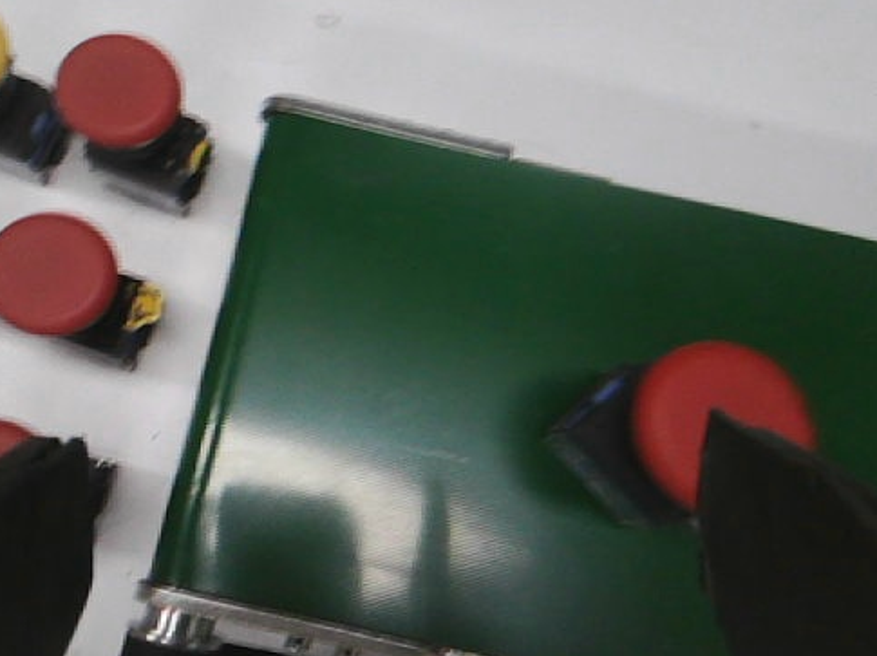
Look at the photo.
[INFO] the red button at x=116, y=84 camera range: 27.0 centimeters
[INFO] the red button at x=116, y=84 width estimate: 3.7 centimeters
